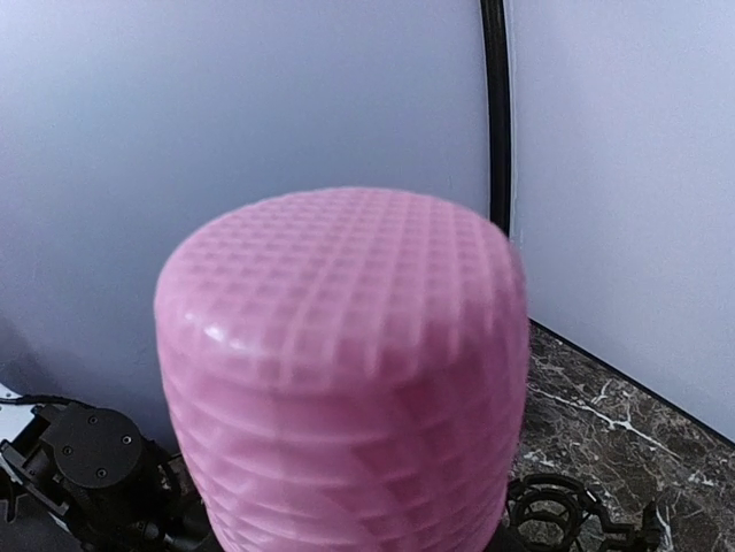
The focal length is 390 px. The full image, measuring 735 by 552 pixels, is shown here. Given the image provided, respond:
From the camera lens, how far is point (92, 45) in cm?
32.5

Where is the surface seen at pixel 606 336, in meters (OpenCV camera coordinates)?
(0.438, 0.104, 0.589)

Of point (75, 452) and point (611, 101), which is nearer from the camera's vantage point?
point (75, 452)

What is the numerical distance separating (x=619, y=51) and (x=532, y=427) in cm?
55.4

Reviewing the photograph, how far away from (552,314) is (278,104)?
1.987 ft

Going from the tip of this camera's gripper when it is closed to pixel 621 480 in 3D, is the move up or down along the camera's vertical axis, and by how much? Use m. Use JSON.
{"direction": "down", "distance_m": 0.214}

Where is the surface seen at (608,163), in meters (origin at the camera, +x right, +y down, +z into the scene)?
(0.381, -0.171, 0.497)

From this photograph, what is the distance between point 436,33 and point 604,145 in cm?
31.3

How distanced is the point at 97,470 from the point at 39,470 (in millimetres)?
93

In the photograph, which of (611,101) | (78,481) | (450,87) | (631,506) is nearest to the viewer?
(78,481)

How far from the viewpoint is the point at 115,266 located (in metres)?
0.435

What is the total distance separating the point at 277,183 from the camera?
51.0 centimetres

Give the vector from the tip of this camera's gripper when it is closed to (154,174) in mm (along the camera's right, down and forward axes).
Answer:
(-246, -176, 331)

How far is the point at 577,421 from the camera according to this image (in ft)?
1.613

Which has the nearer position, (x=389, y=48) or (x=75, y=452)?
(x=75, y=452)

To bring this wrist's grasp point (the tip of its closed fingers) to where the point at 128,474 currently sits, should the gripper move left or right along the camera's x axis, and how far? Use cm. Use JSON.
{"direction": "left", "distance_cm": 12.4}

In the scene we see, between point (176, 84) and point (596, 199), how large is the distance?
2.034 feet

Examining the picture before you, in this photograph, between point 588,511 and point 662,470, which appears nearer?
point 588,511

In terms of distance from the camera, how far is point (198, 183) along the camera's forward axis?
0.456 m

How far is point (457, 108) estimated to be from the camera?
0.609 metres

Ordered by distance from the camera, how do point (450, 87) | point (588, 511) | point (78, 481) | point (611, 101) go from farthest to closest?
1. point (450, 87)
2. point (611, 101)
3. point (78, 481)
4. point (588, 511)

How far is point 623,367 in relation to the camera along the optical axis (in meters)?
0.569

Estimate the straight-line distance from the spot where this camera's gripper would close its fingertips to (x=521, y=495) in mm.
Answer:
411

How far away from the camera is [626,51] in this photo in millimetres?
396

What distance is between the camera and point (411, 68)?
1.772 ft

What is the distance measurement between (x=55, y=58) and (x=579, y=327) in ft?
2.923

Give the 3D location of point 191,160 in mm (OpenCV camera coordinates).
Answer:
(-203, -143, 441)
